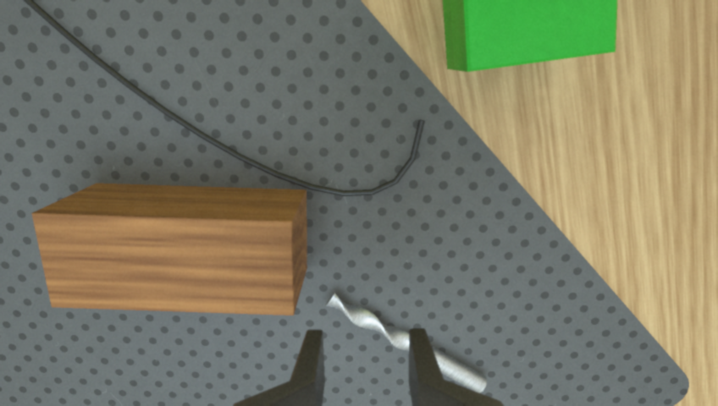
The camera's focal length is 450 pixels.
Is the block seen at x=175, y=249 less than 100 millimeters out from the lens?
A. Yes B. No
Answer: B
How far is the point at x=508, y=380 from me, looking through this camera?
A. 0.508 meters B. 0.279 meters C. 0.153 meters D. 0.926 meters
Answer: B
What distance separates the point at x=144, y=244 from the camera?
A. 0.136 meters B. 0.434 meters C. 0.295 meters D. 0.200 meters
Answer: D
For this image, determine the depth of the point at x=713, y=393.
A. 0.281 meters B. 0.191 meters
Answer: A
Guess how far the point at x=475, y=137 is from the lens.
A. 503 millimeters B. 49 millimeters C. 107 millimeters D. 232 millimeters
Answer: D
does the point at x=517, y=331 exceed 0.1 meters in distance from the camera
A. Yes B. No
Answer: A
